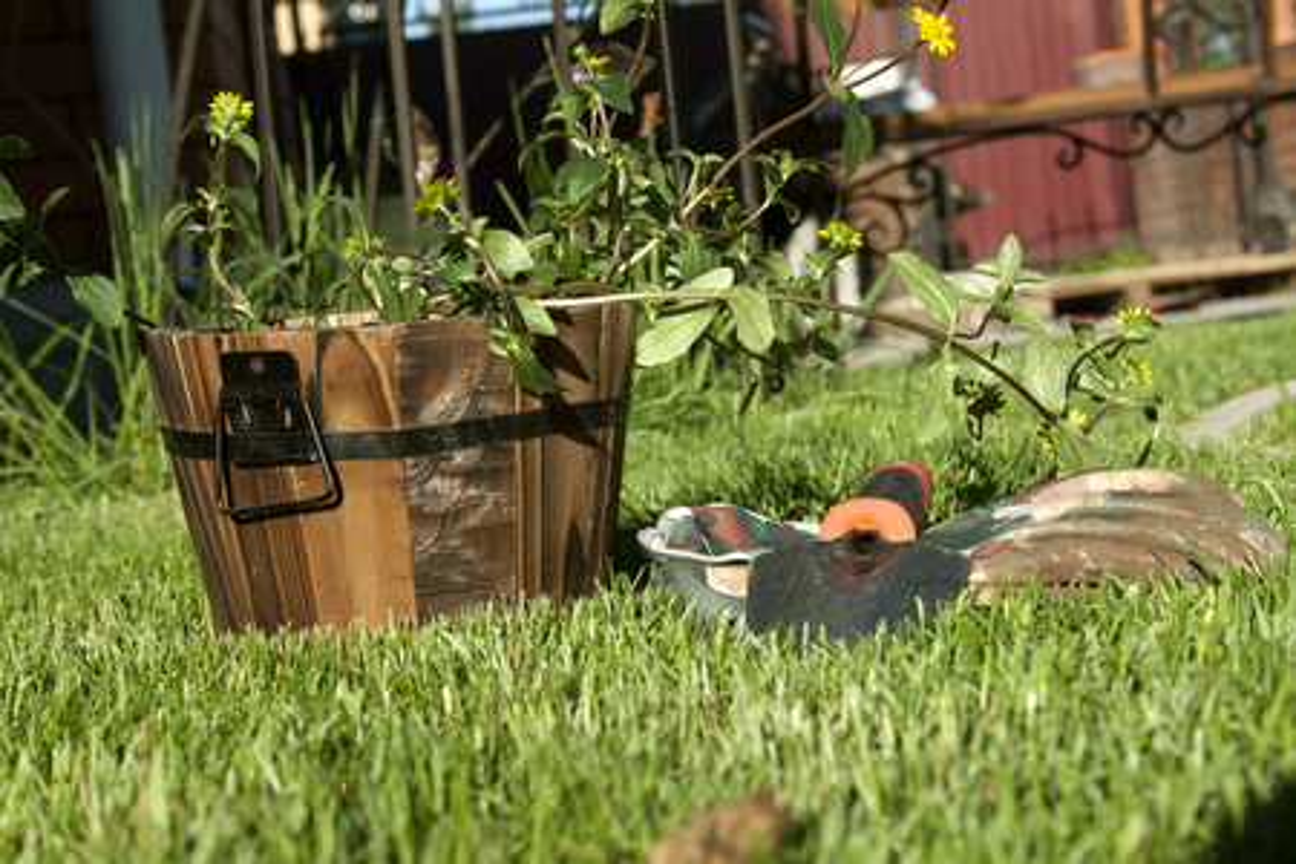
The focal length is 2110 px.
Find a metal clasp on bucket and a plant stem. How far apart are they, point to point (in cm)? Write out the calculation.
Metal clasp on bucket: at (266, 427), depth ≈ 83.0 cm
Plant stem: at (830, 306), depth ≈ 85.8 cm
Offset in the image plane ≈ 23.0 cm
Depth offset = 85.8 - 83.0 = 2.8 cm
Straight-line distance = sqrt(offset in the image plane^2 + depth offset^2) = sqrt(23.0^2 + 2.8^2) = 23.2 cm
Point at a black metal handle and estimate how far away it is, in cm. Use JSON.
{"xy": [275, 505], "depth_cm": 83.5}
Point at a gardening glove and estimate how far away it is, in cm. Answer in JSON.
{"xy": [974, 551], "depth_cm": 85.8}
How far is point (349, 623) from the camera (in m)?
0.85
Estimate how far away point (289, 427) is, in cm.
82.9
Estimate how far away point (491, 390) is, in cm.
83.5
